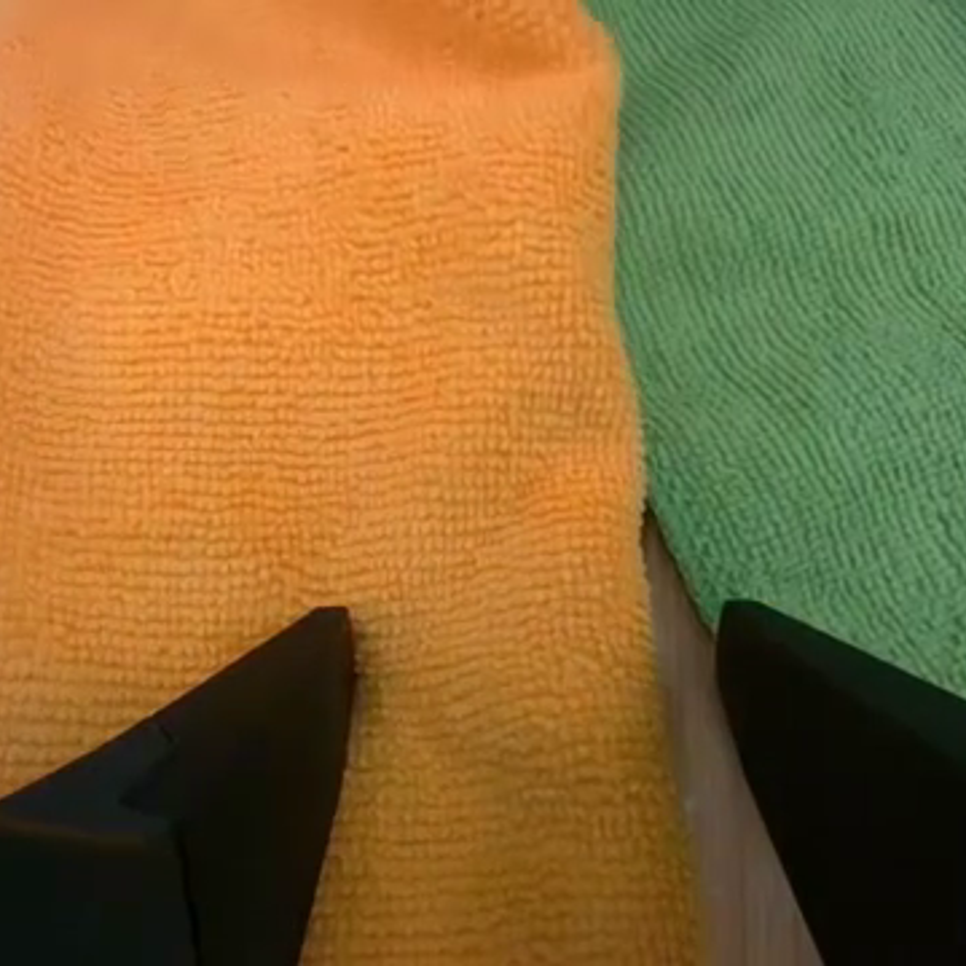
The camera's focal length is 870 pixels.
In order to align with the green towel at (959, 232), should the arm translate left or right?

right

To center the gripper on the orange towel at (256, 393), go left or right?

left

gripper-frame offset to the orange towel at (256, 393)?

1.5 inches to the left, 1.1 inches up, 0.8 inches forward

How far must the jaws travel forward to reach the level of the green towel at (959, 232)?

about 1.9 inches

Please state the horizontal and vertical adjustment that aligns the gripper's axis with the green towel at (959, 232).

2.8 inches to the right, 1.9 inches up

